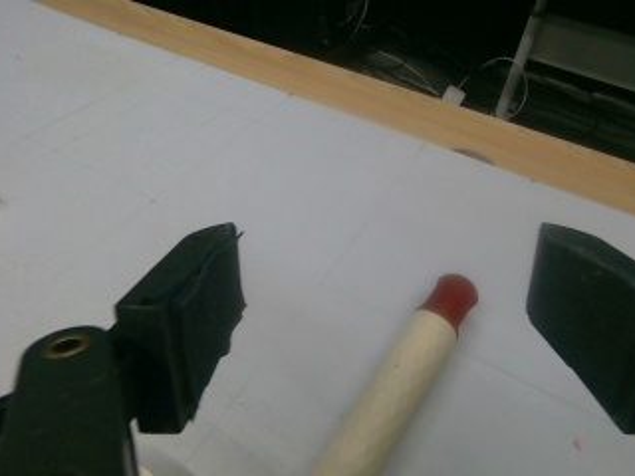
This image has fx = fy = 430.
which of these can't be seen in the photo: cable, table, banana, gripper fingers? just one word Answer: banana
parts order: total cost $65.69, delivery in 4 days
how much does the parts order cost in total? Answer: the parts order costs $65.69 in total.
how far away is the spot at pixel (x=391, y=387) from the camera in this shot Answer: about 6.7 inches
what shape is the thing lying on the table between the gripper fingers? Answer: long and cylindrical
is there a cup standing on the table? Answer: no, there's no cup to be seen on the table.
